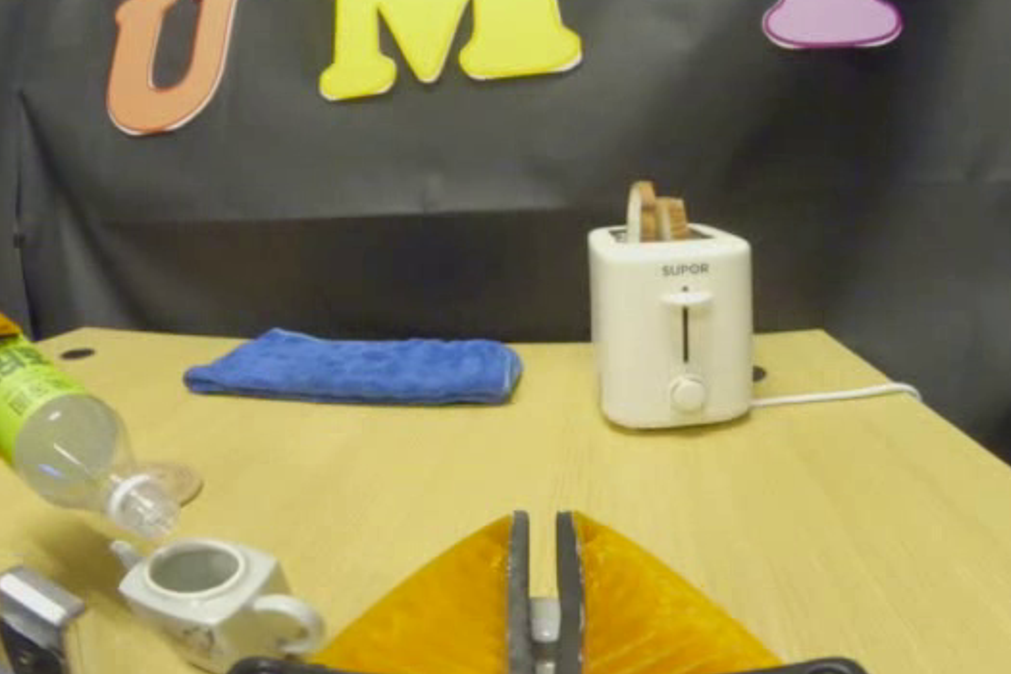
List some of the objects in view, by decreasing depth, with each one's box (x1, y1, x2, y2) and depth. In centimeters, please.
1. blue towel: [185, 329, 522, 404], 60.0 cm
2. white toaster: [587, 223, 753, 429], 45.0 cm
3. white mug: [119, 539, 325, 674], 16.4 cm

